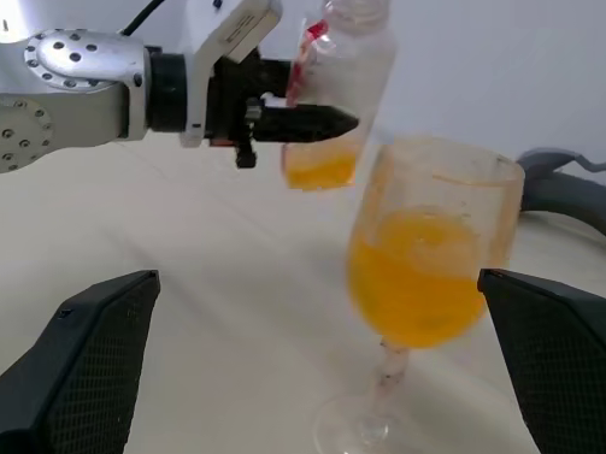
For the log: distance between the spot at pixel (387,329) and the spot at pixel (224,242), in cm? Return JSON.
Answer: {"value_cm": 26.0}
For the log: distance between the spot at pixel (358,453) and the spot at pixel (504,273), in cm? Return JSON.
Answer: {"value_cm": 20.5}
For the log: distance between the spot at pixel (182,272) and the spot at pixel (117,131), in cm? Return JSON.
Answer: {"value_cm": 15.2}
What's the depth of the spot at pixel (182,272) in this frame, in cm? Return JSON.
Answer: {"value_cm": 39.1}
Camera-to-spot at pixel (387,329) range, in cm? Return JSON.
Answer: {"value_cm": 21.6}
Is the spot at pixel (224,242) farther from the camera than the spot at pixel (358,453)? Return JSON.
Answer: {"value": true}
